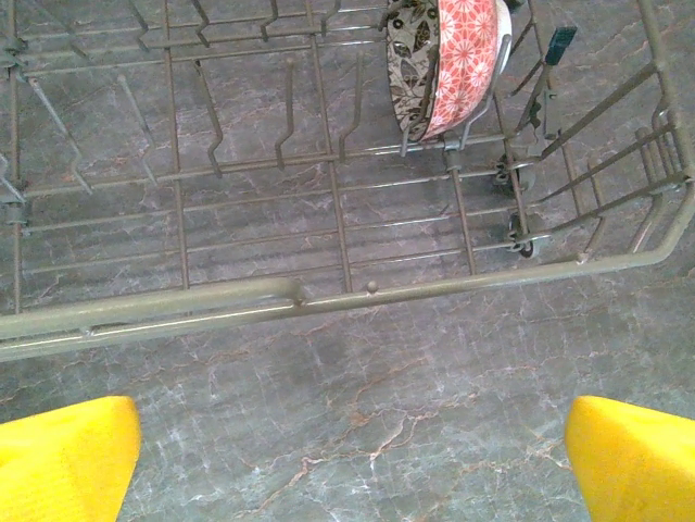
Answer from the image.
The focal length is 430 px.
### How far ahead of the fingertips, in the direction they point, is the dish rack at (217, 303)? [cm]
~3.3 centimeters.

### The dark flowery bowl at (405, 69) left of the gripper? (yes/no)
No.

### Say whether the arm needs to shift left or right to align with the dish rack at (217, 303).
Left.

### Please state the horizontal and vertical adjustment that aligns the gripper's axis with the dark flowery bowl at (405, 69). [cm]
Right 4.0 centimeters, then up 6.1 centimeters.

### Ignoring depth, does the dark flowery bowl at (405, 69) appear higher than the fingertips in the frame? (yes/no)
Yes.

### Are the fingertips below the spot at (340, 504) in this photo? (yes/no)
No.

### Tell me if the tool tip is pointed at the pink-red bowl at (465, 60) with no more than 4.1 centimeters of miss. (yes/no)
No.

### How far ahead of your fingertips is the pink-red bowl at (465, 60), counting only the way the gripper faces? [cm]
~17.7 centimeters.

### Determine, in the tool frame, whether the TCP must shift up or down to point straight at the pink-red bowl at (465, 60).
Up.

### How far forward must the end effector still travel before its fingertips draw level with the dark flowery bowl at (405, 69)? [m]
~0.279 meters.

